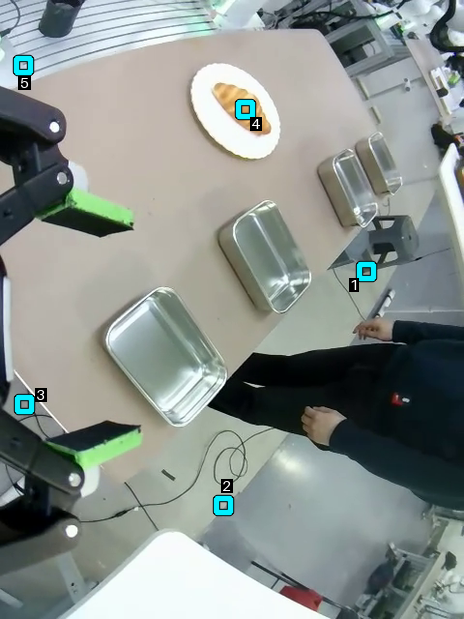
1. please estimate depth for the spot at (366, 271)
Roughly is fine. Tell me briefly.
Depth: 2.46 meters.
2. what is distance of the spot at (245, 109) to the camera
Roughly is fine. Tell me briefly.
Depth: 0.60 meters.
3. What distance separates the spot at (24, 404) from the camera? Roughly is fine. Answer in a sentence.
I'd estimate 1.16 meters.
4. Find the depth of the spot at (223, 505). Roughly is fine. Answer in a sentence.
That's 1.65 meters.
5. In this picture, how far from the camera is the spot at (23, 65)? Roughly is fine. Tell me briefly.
Maybe 0.50 meters.
